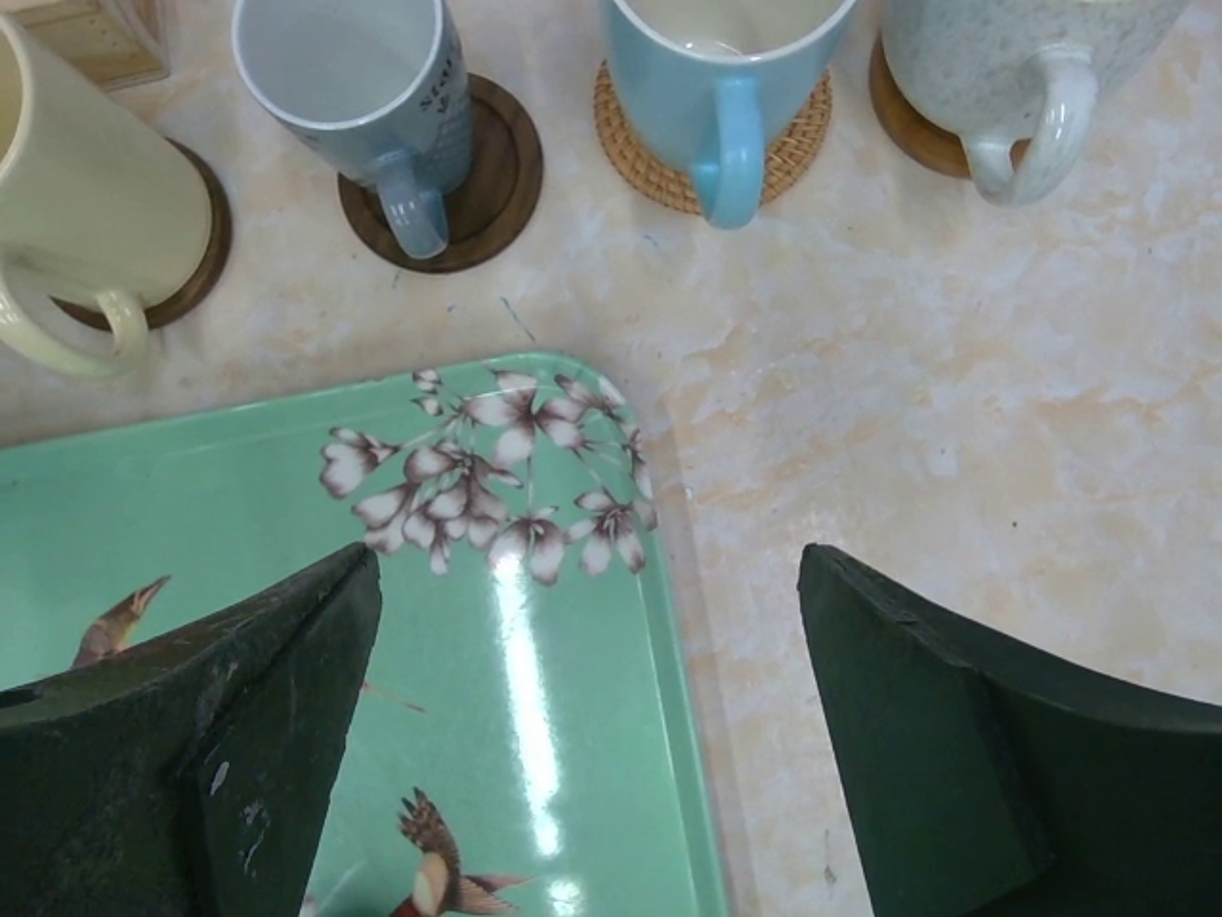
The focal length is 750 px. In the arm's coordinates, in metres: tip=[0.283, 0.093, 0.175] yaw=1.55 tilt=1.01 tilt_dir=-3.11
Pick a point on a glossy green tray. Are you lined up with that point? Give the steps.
Glossy green tray: pixel (524, 711)
Where the gripper would land if lowered straight down: (627, 566)
Gap right in the picture ≈ -0.043 m
Gap up in the picture ≈ -0.059 m
Picture right, in the arm's axes = (cos(yaw), sin(yaw)) = (cos(1.55), sin(1.55)) = (0.021, 1.000)
Picture up, in the arm's axes = (-sin(yaw), cos(yaw)) = (-1.000, 0.021)
Move = gap right × picture right + gap up × picture up = -0.043 × (0.021, 1.000) + (-0.059) × (-1.000, 0.021) = (0.058, -0.044) m
New position = tip + move = (0.283, 0.093) + (0.058, -0.044) = (0.341, 0.049) m
Length of the move = √(0.058² + (-0.044)²) = 0.073 m
Lined up (within 0.02 m)? 0.073 ≥ 0.02, so no
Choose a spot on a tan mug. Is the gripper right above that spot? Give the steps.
Tan mug: pixel (104, 205)
Where the gripper would land if lowered straight down: (627, 566)
Gap right in the picture ≈ -0.184 m
Gap up in the picture ≈ 0.126 m
Picture right, in the arm's axes = (cos(yaw), sin(yaw)) = (cos(1.55), sin(1.55)) = (0.021, 1.000)
Picture up, in the arm's axes = (-sin(yaw), cos(yaw)) = (-1.000, 0.021)
Move = gap right × picture right + gap up × picture up = -0.184 × (0.021, 1.000) + 0.126 × (-1.000, 0.021) = (-0.130, -0.181) m
New position = tip + move = (0.283, 0.093) + (-0.130, -0.181) = (0.153, -0.088) m
Length of the move = √((-0.130)² + (-0.181)²) = 0.223 m
Lined up (within 0.02 m)? 0.223 ≥ 0.02, so no
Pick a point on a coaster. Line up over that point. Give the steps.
Coaster: pixel (489, 209)
Where the gripper would land if lowered straight down: (627, 566)
Gap right in the picture ≈ -0.059 m
Gap up in the picture ≈ 0.150 m
Picture right, in the arm's axes = (cos(yaw), sin(yaw)) = (cos(1.55), sin(1.55)) = (0.021, 1.000)
Picture up, in the arm's axes = (-sin(yaw), cos(yaw)) = (-1.000, 0.021)
Move = gap right × picture right + gap up × picture up = -0.059 × (0.021, 1.000) + 0.150 × (-1.000, 0.021) = (-0.151, -0.056) m
New position = tip + move = (0.283, 0.093) + (-0.151, -0.056) = (0.132, 0.037) m
Length of the move = √((-0.151)² + (-0.056)²) = 0.161 m
Lined up already (within 0.02 m)? 0.161 ≥ 0.02, so no
